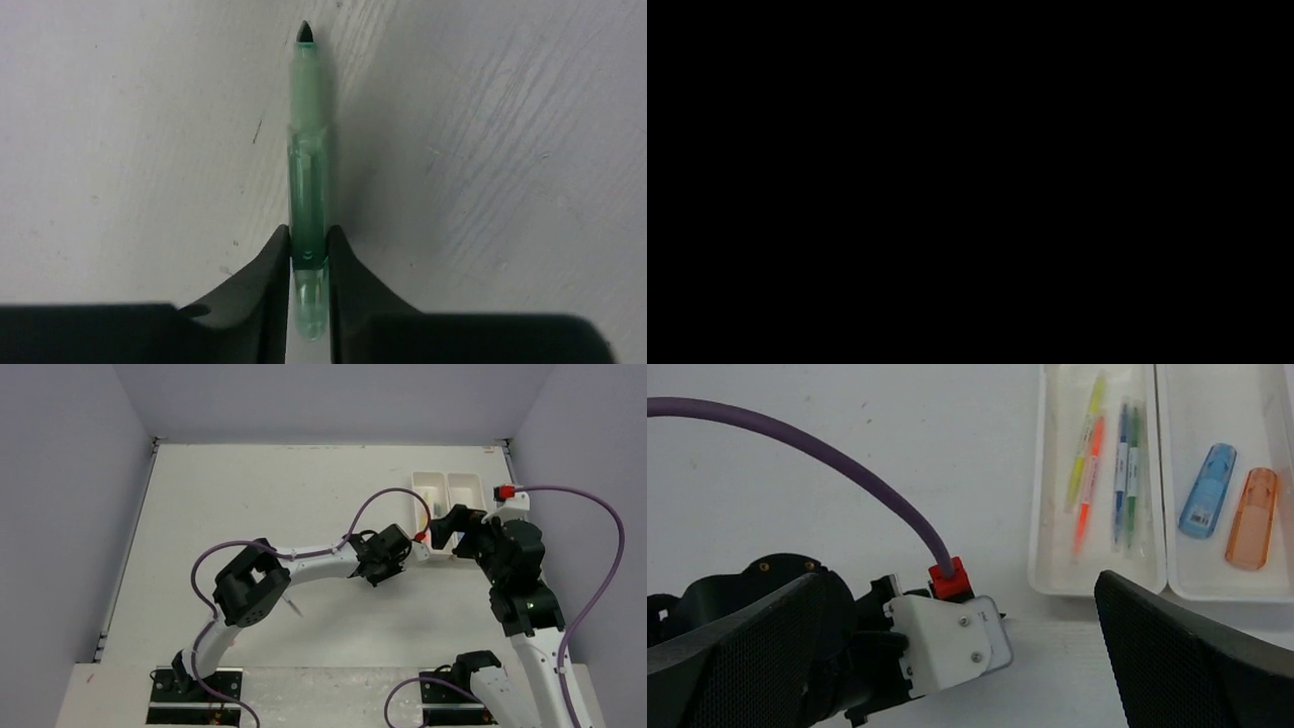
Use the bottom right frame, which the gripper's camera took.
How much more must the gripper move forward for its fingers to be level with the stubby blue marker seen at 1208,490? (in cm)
17.6 cm

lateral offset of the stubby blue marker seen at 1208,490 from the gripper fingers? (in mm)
right 202 mm

